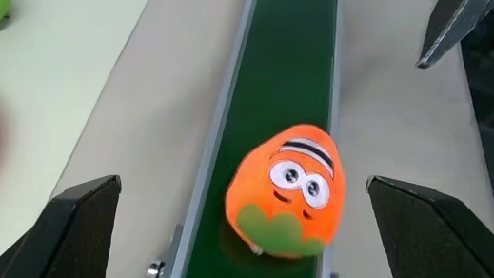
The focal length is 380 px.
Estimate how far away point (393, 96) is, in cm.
38.1
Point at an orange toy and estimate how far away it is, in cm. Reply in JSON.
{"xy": [286, 189], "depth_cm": 19.6}
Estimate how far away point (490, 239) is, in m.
0.068
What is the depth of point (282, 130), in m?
0.280
